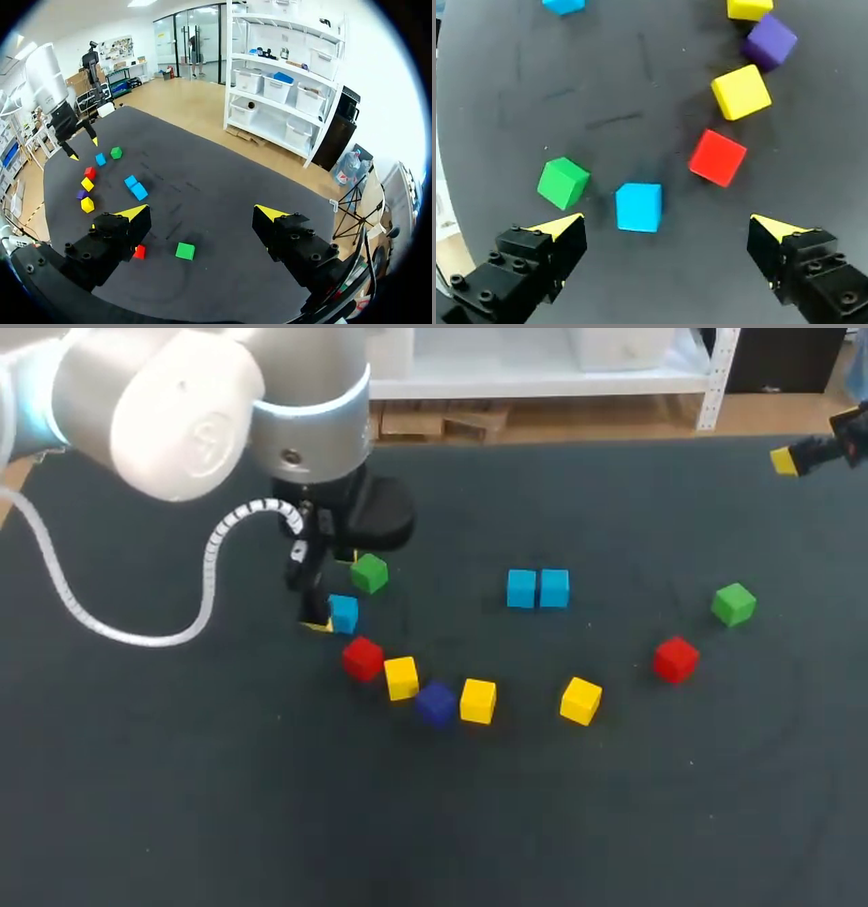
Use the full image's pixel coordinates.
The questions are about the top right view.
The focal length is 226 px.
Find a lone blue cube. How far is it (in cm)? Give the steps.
Position in the image: (638, 207)
Edges: (615, 207), (661, 207)
Apparent span = 661 - 615 = 46 px
True span ~ 3.4 cm
Distance = focal length * true span / apparent span = 226 * 3.4 / 46 = 16.7 cm
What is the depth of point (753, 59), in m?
0.16
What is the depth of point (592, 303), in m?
0.20
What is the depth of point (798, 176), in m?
0.17
